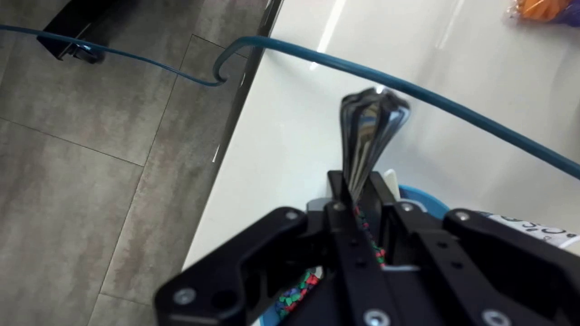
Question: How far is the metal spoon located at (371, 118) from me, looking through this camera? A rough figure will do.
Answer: 0.14 m.

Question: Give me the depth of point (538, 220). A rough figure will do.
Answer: 0.34 m.

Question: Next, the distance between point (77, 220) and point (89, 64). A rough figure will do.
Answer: 0.50 m.

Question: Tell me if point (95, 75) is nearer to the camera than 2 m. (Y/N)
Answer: Y.

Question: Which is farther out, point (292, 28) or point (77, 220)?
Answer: Point (77, 220).

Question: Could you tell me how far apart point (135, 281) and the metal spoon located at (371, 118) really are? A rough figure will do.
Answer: 1.25 m.

